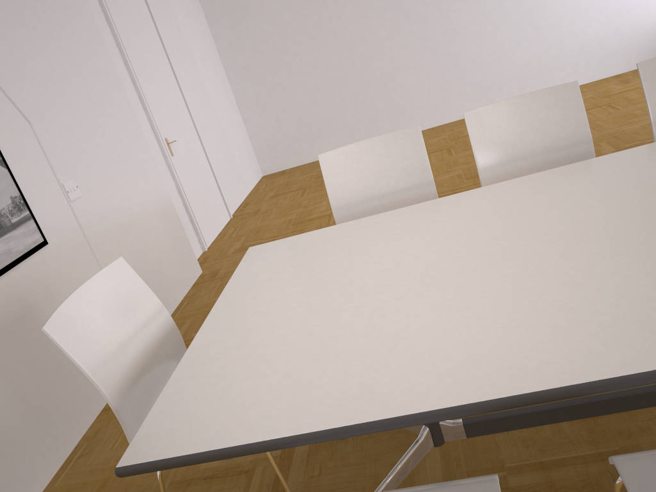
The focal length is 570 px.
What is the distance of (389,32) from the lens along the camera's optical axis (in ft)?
21.2

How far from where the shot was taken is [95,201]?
335 cm

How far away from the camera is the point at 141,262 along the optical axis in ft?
12.0

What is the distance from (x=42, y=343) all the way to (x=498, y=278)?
86.3 inches

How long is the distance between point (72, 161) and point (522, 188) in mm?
2487

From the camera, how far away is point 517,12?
20.5 feet

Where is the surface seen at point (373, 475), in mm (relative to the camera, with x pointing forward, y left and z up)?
(1951, -157, -828)

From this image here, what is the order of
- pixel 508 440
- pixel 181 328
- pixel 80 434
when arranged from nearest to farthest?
pixel 508 440 < pixel 80 434 < pixel 181 328

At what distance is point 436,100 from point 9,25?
474 centimetres

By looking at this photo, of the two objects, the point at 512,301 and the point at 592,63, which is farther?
the point at 592,63

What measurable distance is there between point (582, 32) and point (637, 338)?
6.12 m

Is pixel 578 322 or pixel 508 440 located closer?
pixel 578 322

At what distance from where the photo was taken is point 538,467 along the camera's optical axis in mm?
1767

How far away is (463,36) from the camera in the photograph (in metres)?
6.39

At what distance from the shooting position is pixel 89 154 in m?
3.41

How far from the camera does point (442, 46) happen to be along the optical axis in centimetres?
645

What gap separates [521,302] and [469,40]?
18.8ft

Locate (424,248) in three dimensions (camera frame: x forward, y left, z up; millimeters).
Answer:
(1762, -299, -44)

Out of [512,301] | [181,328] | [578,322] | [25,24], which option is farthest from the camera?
[181,328]

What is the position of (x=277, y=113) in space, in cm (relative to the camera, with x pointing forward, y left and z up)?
(693, 62, 148)

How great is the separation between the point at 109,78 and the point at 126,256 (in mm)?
1266

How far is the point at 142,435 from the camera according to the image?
1286 millimetres
